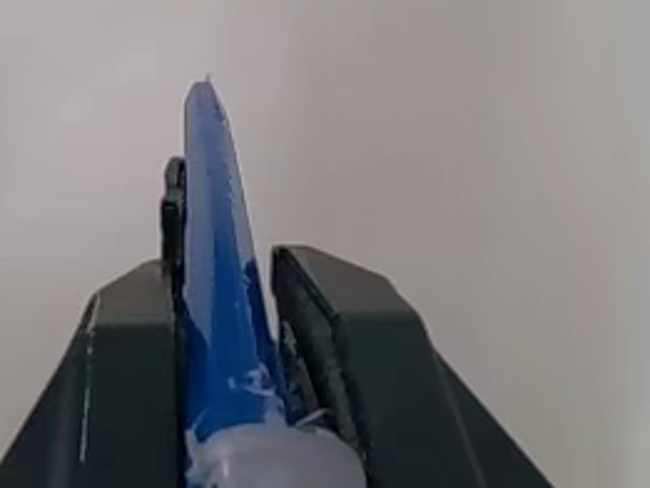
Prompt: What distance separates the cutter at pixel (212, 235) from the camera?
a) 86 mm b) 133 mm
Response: a

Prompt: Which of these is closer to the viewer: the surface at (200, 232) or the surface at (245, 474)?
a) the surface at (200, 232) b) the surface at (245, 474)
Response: b

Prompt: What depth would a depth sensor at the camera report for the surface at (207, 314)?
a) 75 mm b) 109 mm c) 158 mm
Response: a

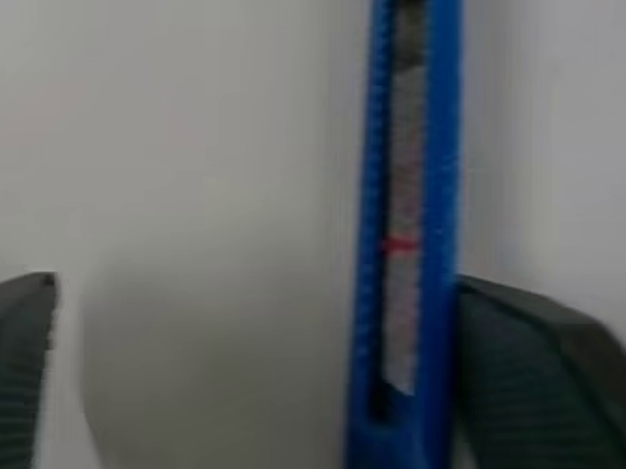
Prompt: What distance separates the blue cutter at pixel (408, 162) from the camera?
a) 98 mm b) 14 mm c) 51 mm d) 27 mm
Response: a

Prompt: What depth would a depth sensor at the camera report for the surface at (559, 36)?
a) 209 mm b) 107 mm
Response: b

